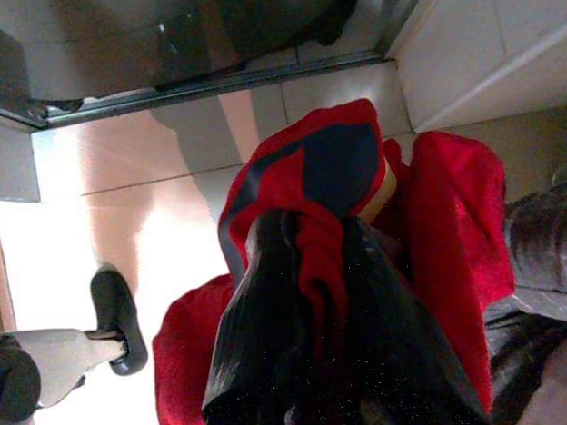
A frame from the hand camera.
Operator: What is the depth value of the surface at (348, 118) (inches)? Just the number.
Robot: 4.2
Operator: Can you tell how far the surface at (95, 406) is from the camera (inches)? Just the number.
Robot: 26.6
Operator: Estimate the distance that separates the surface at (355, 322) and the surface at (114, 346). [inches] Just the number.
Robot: 25.3
